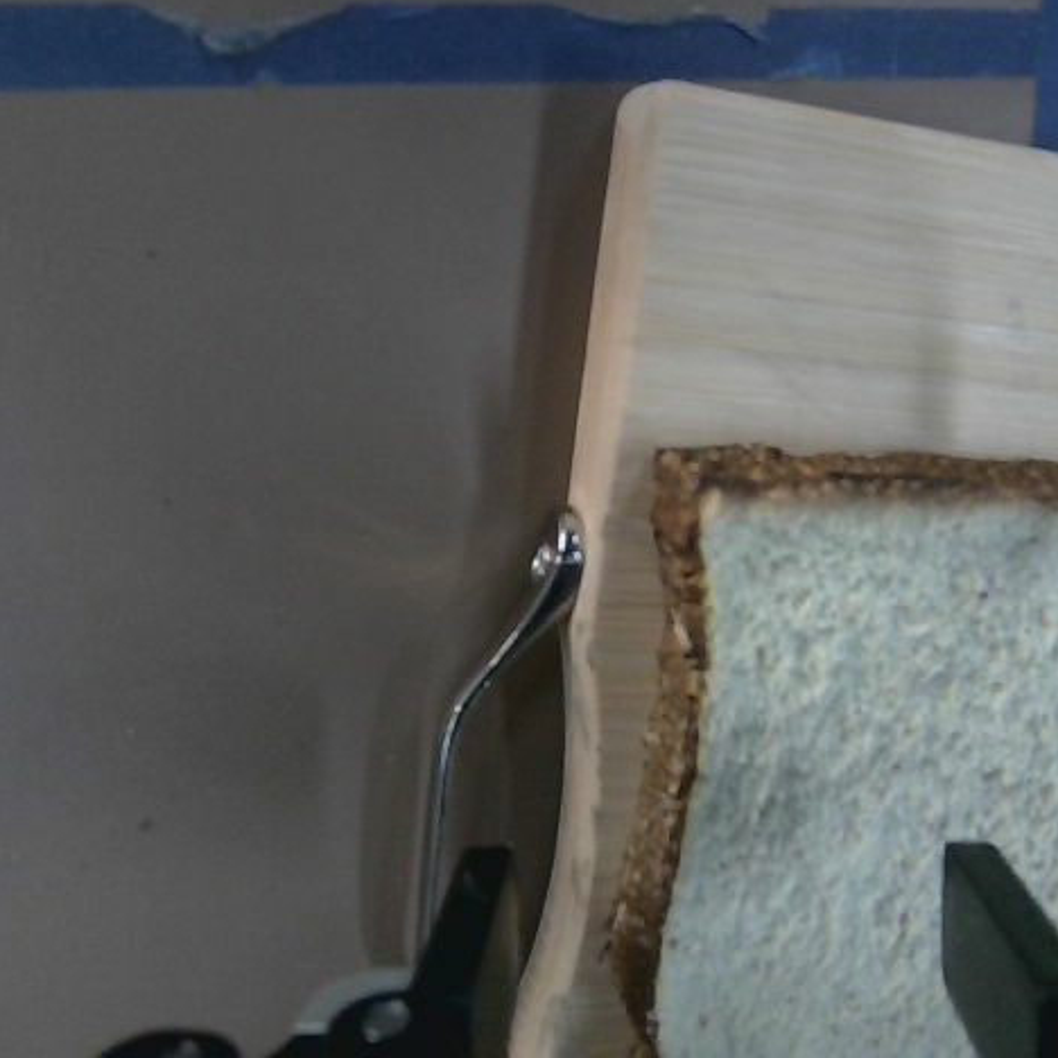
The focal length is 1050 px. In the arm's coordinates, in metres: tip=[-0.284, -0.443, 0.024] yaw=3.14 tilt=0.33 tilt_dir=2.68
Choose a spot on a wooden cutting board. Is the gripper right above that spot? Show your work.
Wooden cutting board: at (828, 279)
Going straight down, the gripper lands at: (726, 894)
Gap right in the picture ≈ 0.020 m
Gap up in the picture ≈ 0.090 m
Picture right, in the arm's axes = (cos(yaw), sin(yaw)) = (cos(3.14), sin(3.14)) = (-1.000, 0.002)
Picture up, in the arm's axes = (-sin(yaw), cos(yaw)) = (-0.002, -1.000)
Move = gap right × picture right + gap up × picture up = 0.020 × (-1.000, 0.002) + 0.090 × (-0.002, -1.000) = (-0.020, -0.090) m
New position = tip + move = (-0.284, -0.443) + (-0.020, -0.090) = (-0.304, -0.533) m
Length of the move = √((-0.020)² + (-0.090)²) = 0.092 m
Lined up (within 0.02 m)? 0.092 ≥ 0.02, so no
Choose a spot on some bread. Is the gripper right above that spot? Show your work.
Bread: at (923, 652)
Going straight down, the gripper lands at: (726, 894)
Gap right in the picture ≈ 0.031 m
Gap up in the picture ≈ 0.035 m
Picture right, in the arm's axes = (cos(yaw), sin(yaw)) = (cos(3.14), sin(3.14)) = (-1.000, 0.002)
Picture up, in the arm's axes = (-sin(yaw), cos(yaw)) = (-0.002, -1.000)
Move = gap right × picture right + gap up × picture up = 0.031 × (-1.000, 0.002) + 0.035 × (-0.002, -1.000) = (-0.031, -0.035) m
New position = tip + move = (-0.284, -0.443) + (-0.031, -0.035) = (-0.315, -0.478) m
Length of the move = √((-0.031)² + (-0.035)²) = 0.047 m
Lined up (within 0.02 m)? 0.047 ≥ 0.02, so no
